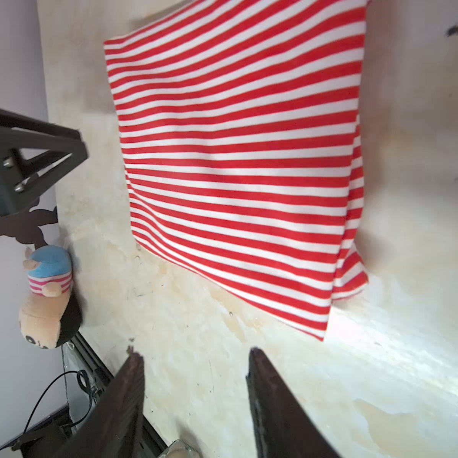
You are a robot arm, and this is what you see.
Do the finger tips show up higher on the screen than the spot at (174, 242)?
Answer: No
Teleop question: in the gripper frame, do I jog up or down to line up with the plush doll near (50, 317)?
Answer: down
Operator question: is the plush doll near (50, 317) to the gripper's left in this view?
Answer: Yes
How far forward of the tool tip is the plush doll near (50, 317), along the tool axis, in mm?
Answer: 264
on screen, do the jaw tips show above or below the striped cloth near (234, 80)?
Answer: Below
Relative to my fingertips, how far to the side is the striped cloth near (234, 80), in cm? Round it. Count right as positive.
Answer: +3
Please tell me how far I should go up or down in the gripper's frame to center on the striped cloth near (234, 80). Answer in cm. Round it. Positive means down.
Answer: -9
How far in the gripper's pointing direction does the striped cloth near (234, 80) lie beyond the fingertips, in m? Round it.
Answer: 0.12
